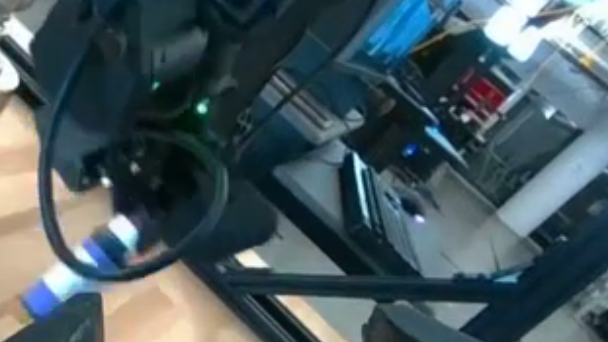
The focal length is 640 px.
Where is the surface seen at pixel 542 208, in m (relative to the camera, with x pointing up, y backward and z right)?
(-0.266, -4.684, 1.586)

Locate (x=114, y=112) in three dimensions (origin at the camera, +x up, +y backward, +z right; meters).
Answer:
(0.027, -0.284, -0.088)

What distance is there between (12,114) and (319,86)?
658mm

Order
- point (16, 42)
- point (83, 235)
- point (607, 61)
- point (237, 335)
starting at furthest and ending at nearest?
point (607, 61), point (16, 42), point (237, 335), point (83, 235)

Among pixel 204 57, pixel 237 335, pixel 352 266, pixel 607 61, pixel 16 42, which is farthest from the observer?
pixel 607 61

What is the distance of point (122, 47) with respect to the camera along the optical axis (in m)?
0.266

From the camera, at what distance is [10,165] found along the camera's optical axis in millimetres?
601

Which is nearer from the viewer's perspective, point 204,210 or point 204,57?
point 204,57

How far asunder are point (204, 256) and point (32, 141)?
0.406 m

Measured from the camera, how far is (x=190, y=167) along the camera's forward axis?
14.42 inches

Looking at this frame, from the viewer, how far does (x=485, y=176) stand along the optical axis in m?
4.714

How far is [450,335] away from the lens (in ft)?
0.303

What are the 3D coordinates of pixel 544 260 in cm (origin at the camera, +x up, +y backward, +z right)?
(-8.4, -62.3, 21.4)

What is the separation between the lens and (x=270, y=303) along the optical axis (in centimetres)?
73.1

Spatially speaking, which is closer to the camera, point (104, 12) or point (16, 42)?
point (104, 12)

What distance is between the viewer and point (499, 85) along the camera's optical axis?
451.2cm

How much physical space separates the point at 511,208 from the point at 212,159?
4.622 meters

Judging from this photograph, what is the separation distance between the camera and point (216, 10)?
292 mm

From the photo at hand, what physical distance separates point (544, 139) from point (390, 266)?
12.766ft

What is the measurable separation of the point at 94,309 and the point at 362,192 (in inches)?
41.67

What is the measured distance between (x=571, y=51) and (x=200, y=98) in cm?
448.5

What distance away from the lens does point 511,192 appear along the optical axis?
471.9 centimetres

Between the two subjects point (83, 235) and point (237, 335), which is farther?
point (237, 335)
